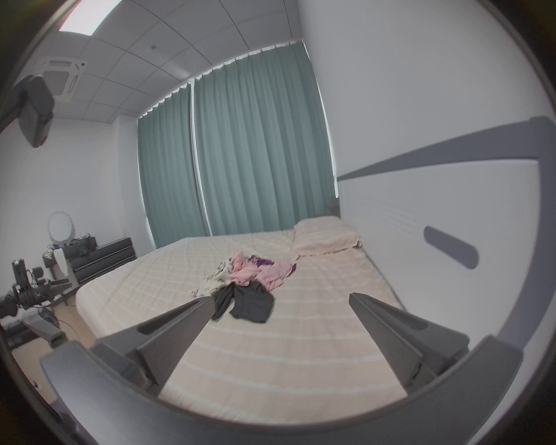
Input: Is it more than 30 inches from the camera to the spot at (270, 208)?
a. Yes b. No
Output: a
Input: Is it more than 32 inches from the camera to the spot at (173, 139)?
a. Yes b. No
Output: a
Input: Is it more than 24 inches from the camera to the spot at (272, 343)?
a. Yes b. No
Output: b
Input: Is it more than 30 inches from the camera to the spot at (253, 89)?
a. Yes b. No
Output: a
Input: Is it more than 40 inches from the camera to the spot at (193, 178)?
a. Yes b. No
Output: a
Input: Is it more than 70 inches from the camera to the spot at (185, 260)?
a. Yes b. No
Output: b
